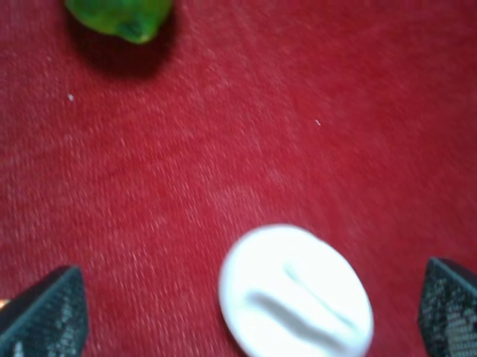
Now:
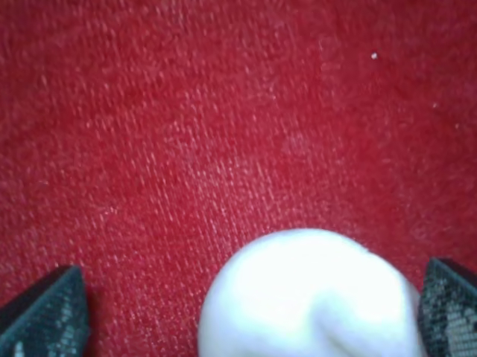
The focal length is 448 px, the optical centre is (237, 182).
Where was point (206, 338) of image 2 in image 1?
[225, 289]
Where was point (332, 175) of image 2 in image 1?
[297, 195]
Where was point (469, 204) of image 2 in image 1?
[381, 212]
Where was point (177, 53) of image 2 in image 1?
[199, 123]
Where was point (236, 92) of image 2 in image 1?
[236, 145]
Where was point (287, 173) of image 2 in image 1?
[269, 194]
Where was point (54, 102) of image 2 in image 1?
[126, 153]
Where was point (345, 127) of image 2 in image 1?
[303, 166]
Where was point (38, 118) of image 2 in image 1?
[116, 163]
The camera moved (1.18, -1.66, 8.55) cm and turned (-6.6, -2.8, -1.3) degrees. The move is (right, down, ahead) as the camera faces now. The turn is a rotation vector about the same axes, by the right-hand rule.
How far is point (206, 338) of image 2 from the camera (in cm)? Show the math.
Same point in image 1: (225, 289)
Lens distortion: small
Without the rotation = (225, 289) rotated by (6.6, 2.8, 1.3) degrees = (245, 236)
Disparity in y = 236 - 338 = -102 px
Pixels from centre = 236 - 182 = 54 px
Depth = (focal length * move down - pixels from centre * move ahead) / disparity = (448 * (-1.66) - 54 * 8.55) / (-102) = (-743.68 - 461.7) / (-102) = -1205.38 / (-102) = 11.8 cm
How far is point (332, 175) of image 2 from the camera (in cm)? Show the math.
Same point in image 1: (297, 195)
Lens distortion: small
Without the rotation = (297, 195) rotated by (6.6, 2.8, 1.3) degrees = (320, 145)
Disparity in y = 145 - 175 = -30 px
Pixels from centre = 145 - 182 = -37 px
Depth = (focal length * move down - pixels from centre * move ahead) / disparity = (448 * (-1.66) - (-37) * 8.55) / (-30) = (-743.68 - (-316.35)) / (-30) = -427.33 / (-30) = 14.2 cm
